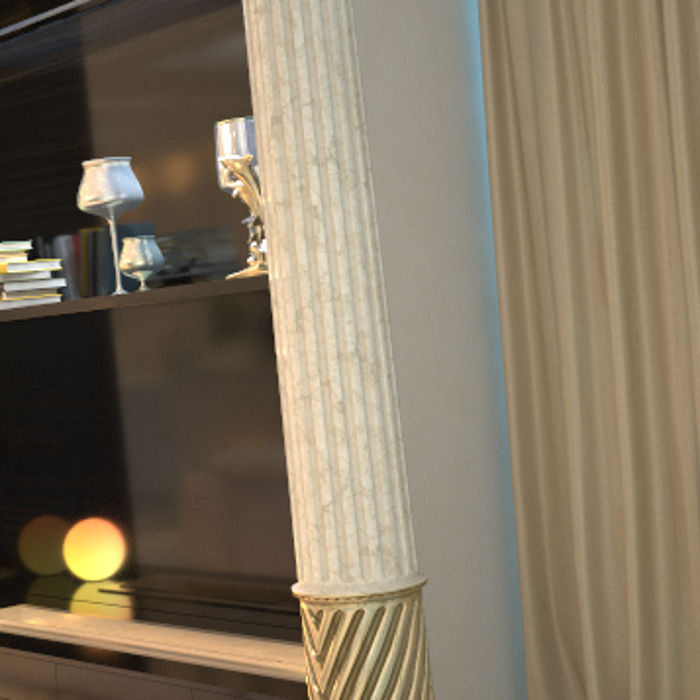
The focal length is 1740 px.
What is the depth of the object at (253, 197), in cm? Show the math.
Opposite edges: (244, 154), (247, 277)
Physical size ~ 28.9 cm
Size in pixels = sqrt((247 - 244)**2 + (277 - 154)**2) = 123 px
Depth = focal length * physical size / size in pixels = 1740 * 28.9 / 123 = 408.8 cm
